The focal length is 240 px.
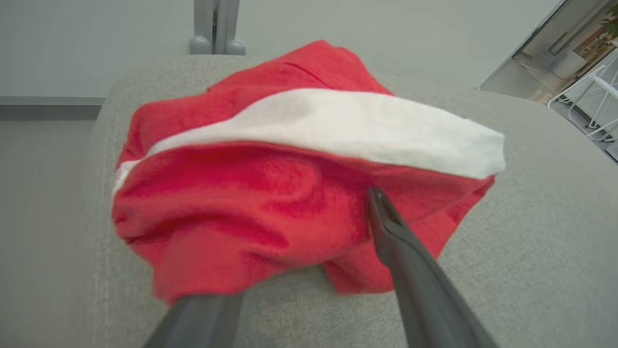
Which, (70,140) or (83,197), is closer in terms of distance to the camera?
(83,197)

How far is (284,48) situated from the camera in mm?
544

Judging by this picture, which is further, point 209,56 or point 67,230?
point 67,230

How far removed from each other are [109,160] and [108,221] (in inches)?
1.81

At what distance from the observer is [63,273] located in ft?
1.117

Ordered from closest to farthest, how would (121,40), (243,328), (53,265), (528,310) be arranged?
(243,328) < (528,310) < (53,265) < (121,40)

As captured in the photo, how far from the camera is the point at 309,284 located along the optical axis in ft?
0.407

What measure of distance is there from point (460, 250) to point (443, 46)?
2.420 feet

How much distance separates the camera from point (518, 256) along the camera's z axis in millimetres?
173

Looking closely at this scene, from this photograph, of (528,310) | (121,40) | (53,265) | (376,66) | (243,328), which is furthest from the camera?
(376,66)

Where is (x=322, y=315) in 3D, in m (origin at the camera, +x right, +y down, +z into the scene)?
(0.006, 0.069, 0.117)

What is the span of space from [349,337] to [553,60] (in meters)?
4.633

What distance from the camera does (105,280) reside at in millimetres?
119

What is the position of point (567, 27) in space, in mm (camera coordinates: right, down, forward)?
(3248, -1844, 2774)

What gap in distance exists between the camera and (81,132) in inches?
18.55

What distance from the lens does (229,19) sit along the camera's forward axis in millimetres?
458

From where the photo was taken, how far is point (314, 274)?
128 millimetres

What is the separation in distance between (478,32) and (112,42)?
910 mm

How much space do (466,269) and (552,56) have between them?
4.547 m

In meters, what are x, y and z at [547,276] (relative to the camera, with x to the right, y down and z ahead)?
(0.178, 0.077, 0.171)

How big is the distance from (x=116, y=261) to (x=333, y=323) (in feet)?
0.379

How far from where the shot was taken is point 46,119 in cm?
45.9

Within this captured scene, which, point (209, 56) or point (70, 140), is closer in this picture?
point (209, 56)
